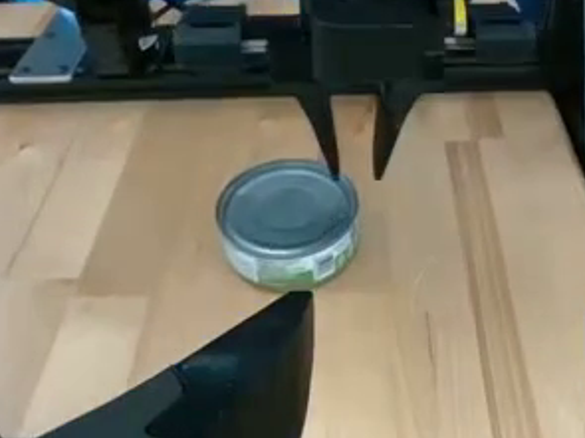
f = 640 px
Measured across, the silver lid comes to 0.084 m.
Seen from the camera, the silver lid lies at a depth of 0.385 m.
